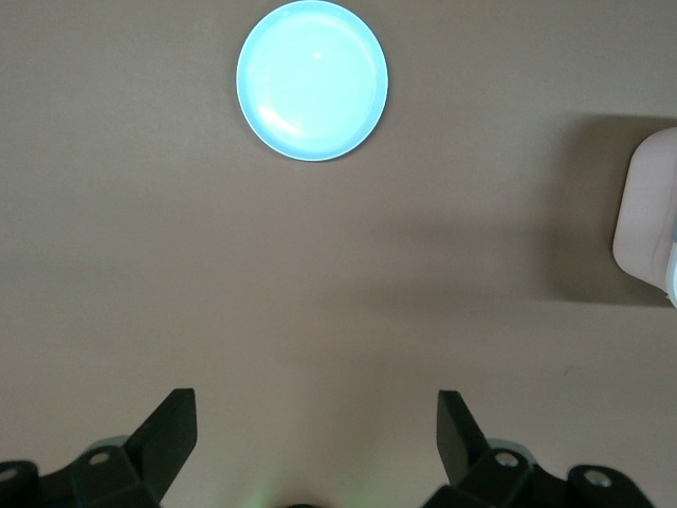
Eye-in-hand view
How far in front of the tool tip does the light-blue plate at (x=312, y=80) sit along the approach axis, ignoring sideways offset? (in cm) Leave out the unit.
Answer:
37.0
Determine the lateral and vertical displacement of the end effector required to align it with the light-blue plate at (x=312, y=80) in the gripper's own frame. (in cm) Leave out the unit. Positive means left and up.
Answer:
+2.7, +25.3
